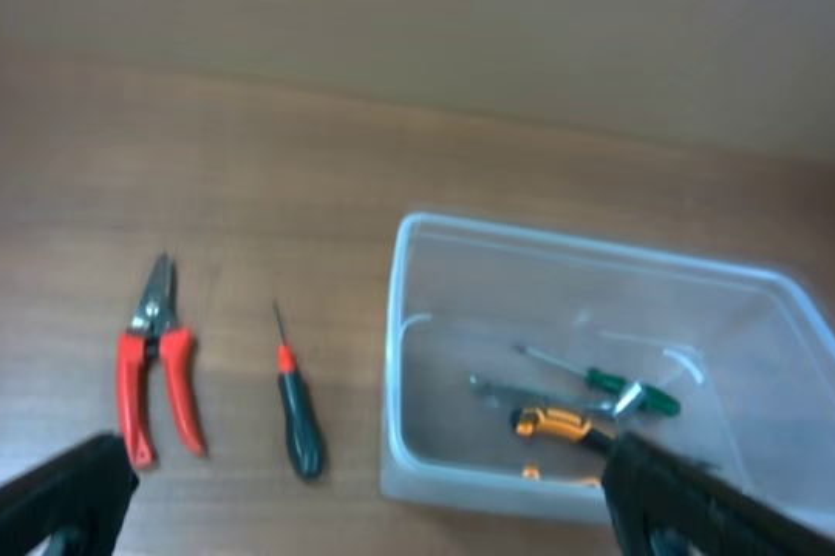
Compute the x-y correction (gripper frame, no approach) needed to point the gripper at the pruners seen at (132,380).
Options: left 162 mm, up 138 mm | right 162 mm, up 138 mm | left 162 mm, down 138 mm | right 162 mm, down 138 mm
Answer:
left 162 mm, down 138 mm
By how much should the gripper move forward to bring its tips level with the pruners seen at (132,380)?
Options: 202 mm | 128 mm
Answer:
202 mm
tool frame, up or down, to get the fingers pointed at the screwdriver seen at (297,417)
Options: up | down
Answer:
down
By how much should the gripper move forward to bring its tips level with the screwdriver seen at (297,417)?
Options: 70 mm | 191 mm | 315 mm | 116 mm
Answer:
191 mm
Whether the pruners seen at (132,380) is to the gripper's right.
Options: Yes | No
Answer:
No
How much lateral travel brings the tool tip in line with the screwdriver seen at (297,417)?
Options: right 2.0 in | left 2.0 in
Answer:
left 2.0 in
